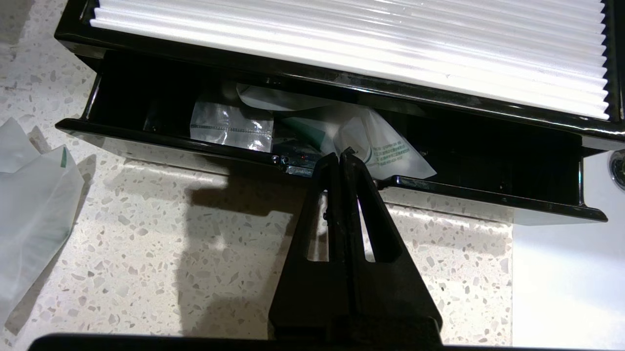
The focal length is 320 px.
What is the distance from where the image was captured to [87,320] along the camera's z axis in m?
0.154

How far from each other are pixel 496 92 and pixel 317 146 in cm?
7.7

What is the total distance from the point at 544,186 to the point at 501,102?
0.053 meters

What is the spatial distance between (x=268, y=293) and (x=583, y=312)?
1.061 ft

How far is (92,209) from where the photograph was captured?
0.165m

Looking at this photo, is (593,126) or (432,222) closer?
(593,126)

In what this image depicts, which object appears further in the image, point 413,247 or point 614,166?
point 614,166

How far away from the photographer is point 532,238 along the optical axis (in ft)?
1.035

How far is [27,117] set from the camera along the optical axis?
0.174 metres

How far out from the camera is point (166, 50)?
113mm

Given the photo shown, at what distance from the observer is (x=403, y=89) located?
114 mm

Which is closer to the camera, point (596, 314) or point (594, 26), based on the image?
point (594, 26)

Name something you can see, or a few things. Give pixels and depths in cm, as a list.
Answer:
- speckled bench (171, 233): 16.5 cm
- open glossy black drawer box (488, 194): 12.0 cm

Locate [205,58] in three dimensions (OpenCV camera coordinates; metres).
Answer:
(-0.038, -0.043, 0.113)

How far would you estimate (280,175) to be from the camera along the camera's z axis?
143 millimetres

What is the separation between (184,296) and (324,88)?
0.403 ft

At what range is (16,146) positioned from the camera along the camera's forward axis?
0.147 m

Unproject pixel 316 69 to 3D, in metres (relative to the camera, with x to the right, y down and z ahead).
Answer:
(0.001, -0.039, 0.114)
